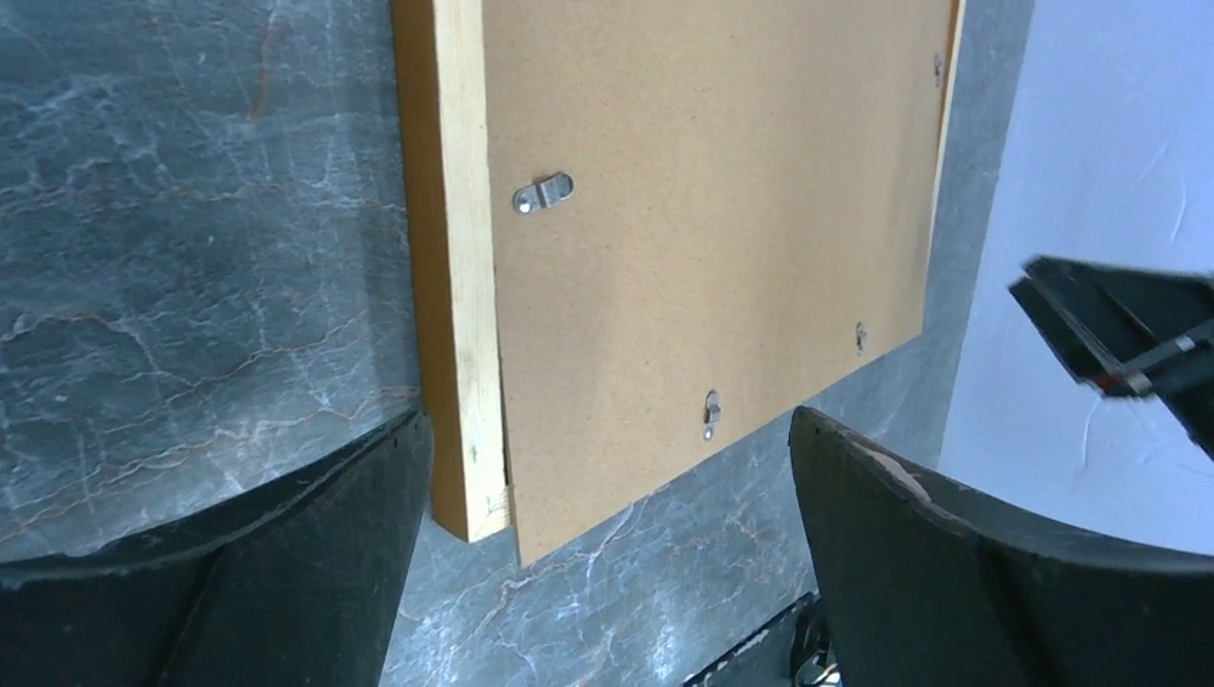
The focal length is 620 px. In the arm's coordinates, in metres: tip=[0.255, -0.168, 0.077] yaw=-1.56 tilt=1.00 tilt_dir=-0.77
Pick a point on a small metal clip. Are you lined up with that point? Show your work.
Small metal clip: pixel (537, 196)
Spot straight below the gripper: (482, 382)
Error right in the picture ~ 0.026 m
Error up in the picture ~ 0.053 m
Picture right, in the arm's axes = (cos(yaw), sin(yaw)) = (cos(-1.56), sin(-1.56)) = (0.011, -1.000)
Picture up, in the arm's axes = (-sin(yaw), cos(yaw)) = (1.000, 0.011)
Move = error right * picture right + error up * picture up = 0.026 * (0.011, -1.000) + 0.053 * (1.000, 0.011) = (0.053, -0.025) m
New position = tip + move = (0.255, -0.168) + (0.053, -0.025) = (0.308, -0.193) m
Distance to move = sqrt(0.053**2 + (-0.025)**2) = 0.059 m
Lined up (within 0.02 m)? 0.059 >= 0.02, so no
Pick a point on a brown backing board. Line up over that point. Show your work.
Brown backing board: pixel (735, 118)
Spot straight below the gripper: (482, 382)
Error right in the picture ~ 0.132 m
Error up in the picture ~ 0.084 m
Picture right, in the arm's axes = (cos(yaw), sin(yaw)) = (cos(-1.56), sin(-1.56)) = (0.011, -1.000)
Picture up, in the arm's axes = (-sin(yaw), cos(yaw)) = (1.000, 0.011)
Move = error right * picture right + error up * picture up = 0.132 * (0.011, -1.000) + 0.084 * (1.000, 0.011) = (0.085, -0.131) m
New position = tip + move = (0.255, -0.168) + (0.085, -0.131) = (0.340, -0.299) m
Distance to move = sqrt(0.085**2 + (-0.131)**2) = 0.156 m
Lined up before moving (within 0.02 m)? 0.156 >= 0.02, so no
